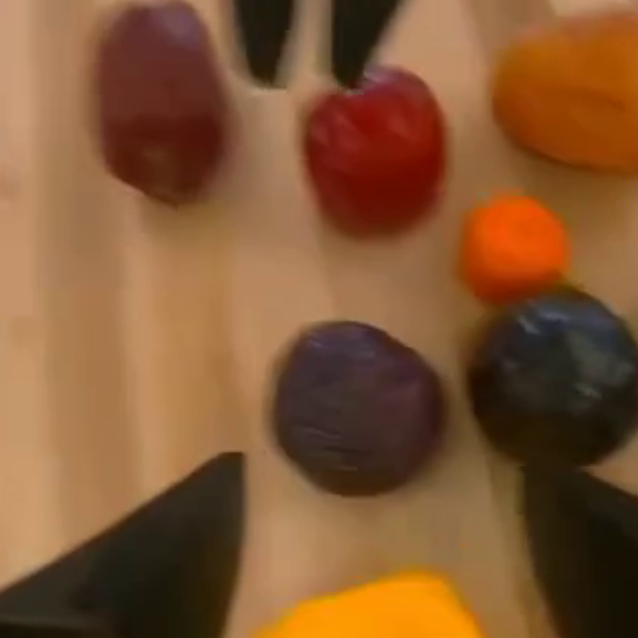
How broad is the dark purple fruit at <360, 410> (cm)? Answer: 6.0
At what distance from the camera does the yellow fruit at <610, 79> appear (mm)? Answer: 245
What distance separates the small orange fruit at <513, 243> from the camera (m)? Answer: 0.248
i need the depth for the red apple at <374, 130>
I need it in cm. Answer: 24.3
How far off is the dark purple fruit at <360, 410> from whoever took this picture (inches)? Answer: 8.4
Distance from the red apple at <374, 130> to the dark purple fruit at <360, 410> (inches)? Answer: 4.2
